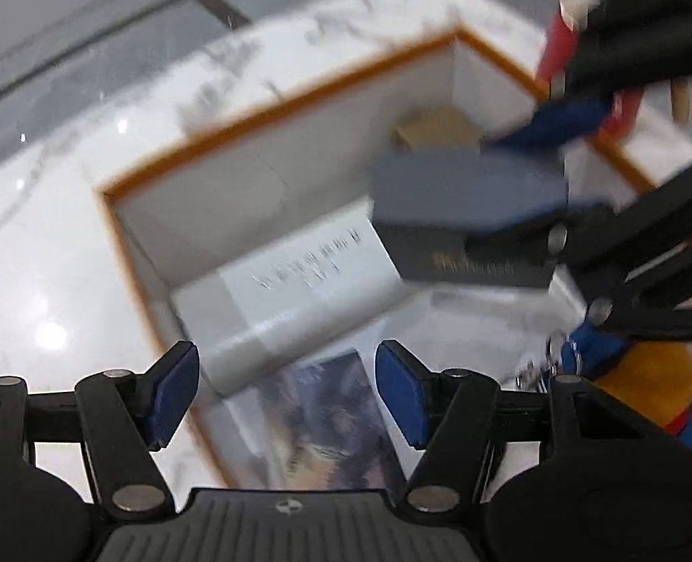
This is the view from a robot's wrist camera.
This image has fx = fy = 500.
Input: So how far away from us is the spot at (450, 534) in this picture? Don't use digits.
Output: six centimetres
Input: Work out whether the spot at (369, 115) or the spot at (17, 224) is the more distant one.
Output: the spot at (17, 224)
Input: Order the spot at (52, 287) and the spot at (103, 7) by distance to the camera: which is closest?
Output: the spot at (52, 287)
